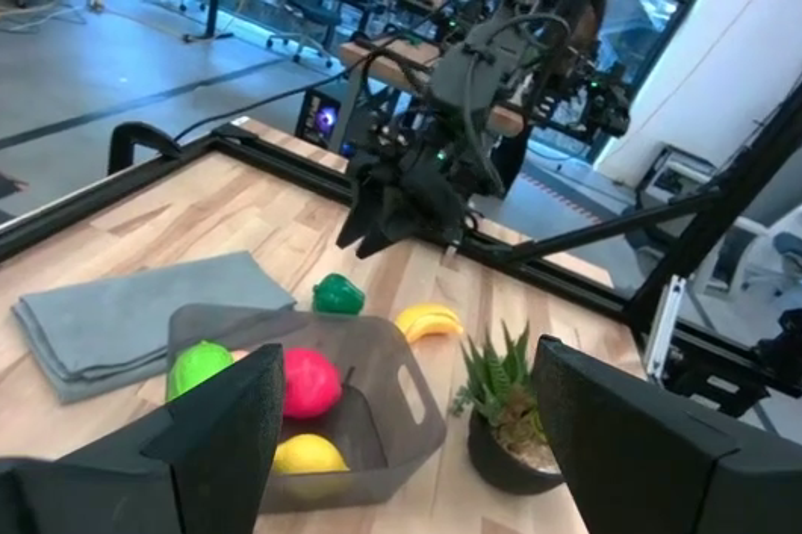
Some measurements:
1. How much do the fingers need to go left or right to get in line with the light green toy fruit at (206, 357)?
Left 12.0 centimetres.
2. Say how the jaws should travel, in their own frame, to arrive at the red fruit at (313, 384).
Left 4.8 centimetres, then down 16.1 centimetres, then forward 24.5 centimetres.
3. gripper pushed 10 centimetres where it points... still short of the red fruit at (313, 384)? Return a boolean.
True
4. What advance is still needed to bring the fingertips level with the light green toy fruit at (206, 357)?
20.9 centimetres.
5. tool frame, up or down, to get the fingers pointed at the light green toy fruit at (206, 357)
Down.
